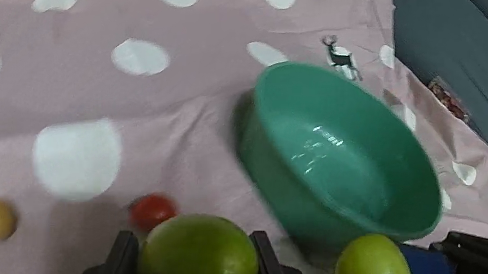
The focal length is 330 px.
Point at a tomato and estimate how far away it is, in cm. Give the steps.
Position in the image: (155, 208)
Opposite edges: (132, 222), (170, 199)
Apparent span = sqrt((170 - 132)^2 + (222 - 199)^2) = 44 px
True span ≈ 3.1 cm
Distance from the camera = focal length * true span / apparent span = 330 * 3.1 / 44 = 23.2 cm
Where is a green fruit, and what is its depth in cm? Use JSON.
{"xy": [196, 272], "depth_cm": 8.6}
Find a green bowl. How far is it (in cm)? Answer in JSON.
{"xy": [329, 157], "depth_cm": 34.5}
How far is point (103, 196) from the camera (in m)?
0.239
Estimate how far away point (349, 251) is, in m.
0.131
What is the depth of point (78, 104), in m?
0.293
